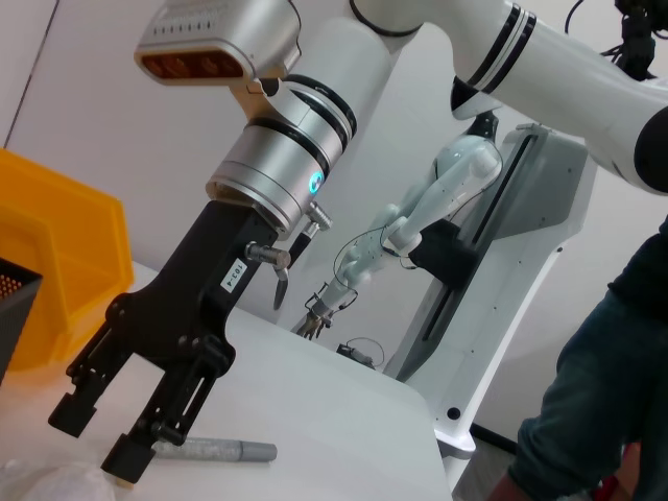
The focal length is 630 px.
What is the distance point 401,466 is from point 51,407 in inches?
11.92

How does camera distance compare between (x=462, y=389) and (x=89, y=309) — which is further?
(x=462, y=389)

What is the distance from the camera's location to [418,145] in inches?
92.22

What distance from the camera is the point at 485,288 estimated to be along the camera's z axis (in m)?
1.98

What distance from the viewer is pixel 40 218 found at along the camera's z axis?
400 millimetres

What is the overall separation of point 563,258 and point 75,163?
232.0 centimetres

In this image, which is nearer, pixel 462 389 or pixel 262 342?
pixel 262 342

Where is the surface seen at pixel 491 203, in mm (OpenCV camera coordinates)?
(522, -161, 2030)

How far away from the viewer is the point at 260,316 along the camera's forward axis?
0.85 metres

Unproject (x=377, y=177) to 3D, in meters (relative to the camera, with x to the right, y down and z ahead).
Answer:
(0.188, -0.282, 2.367)

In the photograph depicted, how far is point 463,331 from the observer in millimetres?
1996

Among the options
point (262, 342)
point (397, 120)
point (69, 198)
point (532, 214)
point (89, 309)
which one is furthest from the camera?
point (397, 120)

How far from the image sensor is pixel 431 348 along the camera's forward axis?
2.04 metres

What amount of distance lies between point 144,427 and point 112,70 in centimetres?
56.5

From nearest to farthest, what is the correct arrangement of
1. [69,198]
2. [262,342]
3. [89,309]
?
[89,309], [69,198], [262,342]

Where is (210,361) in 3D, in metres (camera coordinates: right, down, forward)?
(-0.064, 0.060, 0.353)

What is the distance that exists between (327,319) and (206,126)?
1.27 m

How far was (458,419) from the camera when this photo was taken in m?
2.00

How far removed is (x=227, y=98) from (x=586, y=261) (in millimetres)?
2280

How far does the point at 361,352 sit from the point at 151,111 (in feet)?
5.95

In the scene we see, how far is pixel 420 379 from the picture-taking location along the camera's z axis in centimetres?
204.4

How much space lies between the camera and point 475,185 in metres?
1.85
